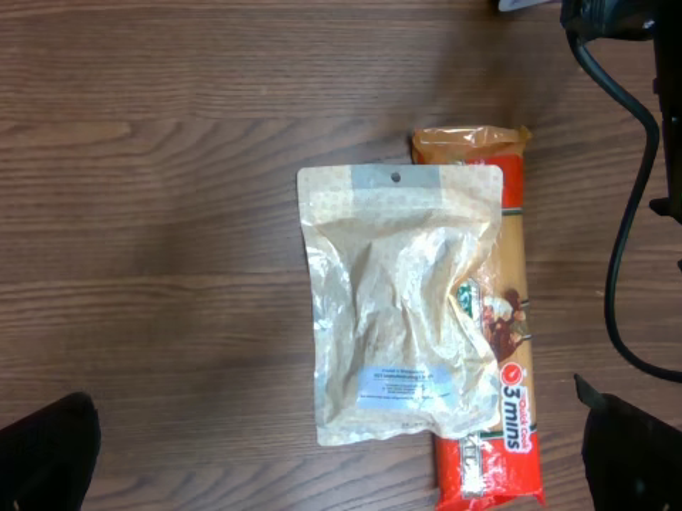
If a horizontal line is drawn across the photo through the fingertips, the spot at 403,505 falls below it.
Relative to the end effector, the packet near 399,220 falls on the right.
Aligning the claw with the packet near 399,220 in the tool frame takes 2.1 inches right and 2.6 inches down.
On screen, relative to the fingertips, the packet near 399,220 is higher.
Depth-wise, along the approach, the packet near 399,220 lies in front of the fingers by 10.9 inches.
